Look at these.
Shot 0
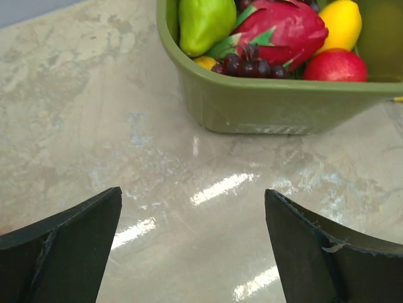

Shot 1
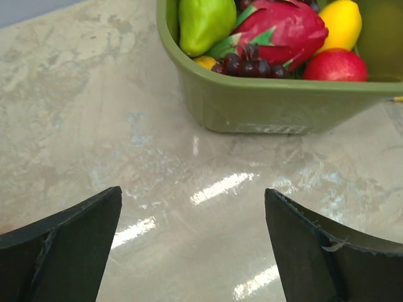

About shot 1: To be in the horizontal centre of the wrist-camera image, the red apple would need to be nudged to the left.
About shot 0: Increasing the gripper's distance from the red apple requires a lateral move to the left.
